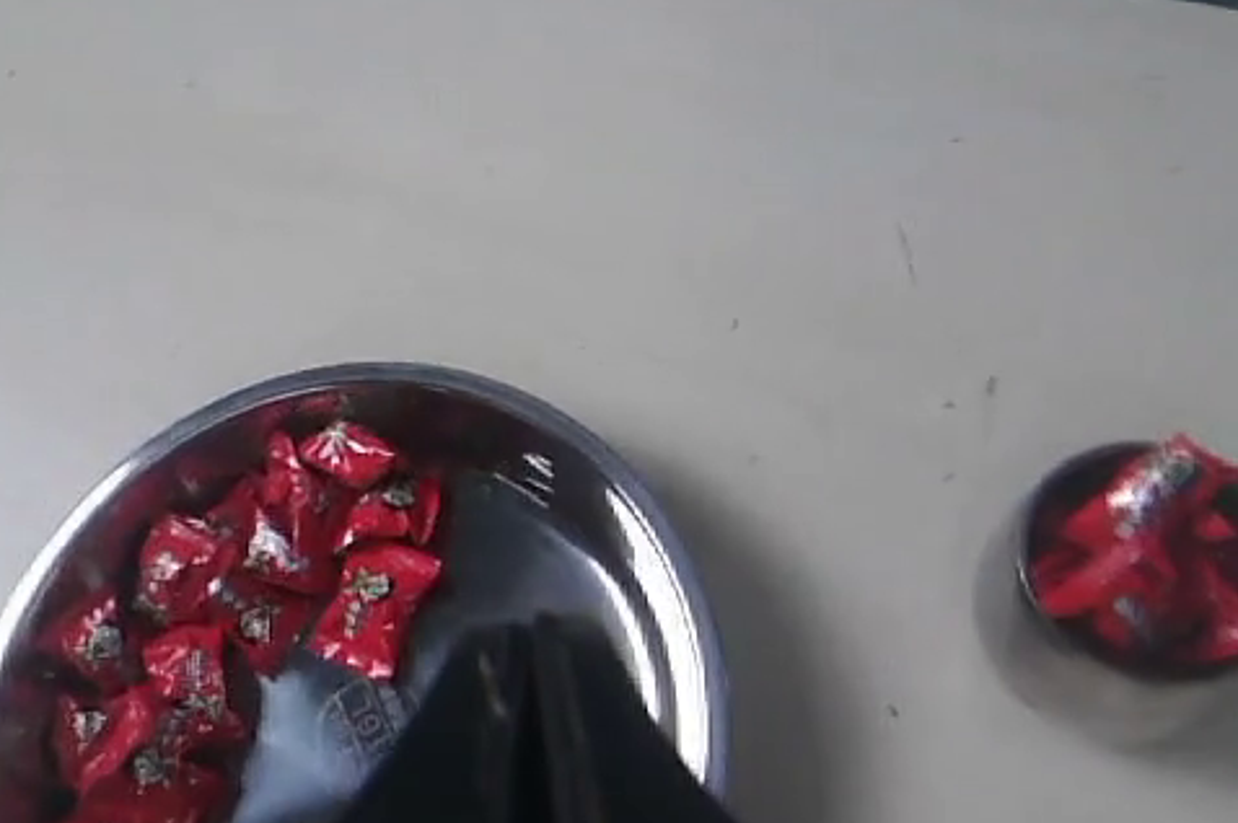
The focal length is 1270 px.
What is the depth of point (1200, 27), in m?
0.487
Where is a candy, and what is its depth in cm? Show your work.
Position in the image: (384, 578)
Endpoints: (347, 665), (401, 547)
Apparent size = √((401 − 347)² + (665 − 547)²) = 130 px
Real size ≈ 4.2 cm
Distance from the camera = focal length × real size / apparent size = 1270 × 4.2 / 130 = 41.0 cm
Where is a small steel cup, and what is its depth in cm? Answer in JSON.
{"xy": [1122, 700], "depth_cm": 33.6}
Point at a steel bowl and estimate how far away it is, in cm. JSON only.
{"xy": [552, 526], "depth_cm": 43.6}
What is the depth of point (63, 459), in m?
0.487
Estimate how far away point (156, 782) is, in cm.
39.2
